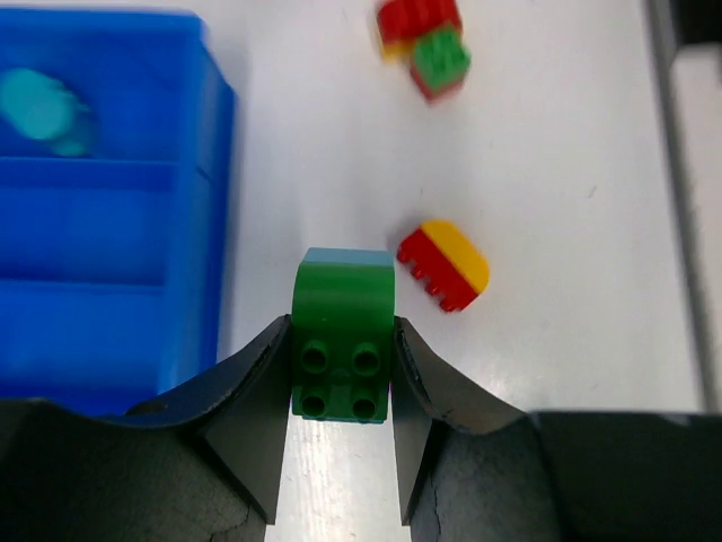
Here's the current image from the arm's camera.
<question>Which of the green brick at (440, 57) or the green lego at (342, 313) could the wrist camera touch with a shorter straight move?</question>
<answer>the green lego</answer>
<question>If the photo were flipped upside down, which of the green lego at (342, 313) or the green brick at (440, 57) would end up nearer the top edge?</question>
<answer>the green lego</answer>
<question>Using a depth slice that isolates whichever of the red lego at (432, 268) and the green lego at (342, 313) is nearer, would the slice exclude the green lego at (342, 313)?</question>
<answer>no</answer>
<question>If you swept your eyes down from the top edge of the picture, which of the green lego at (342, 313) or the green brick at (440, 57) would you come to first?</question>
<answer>the green brick</answer>
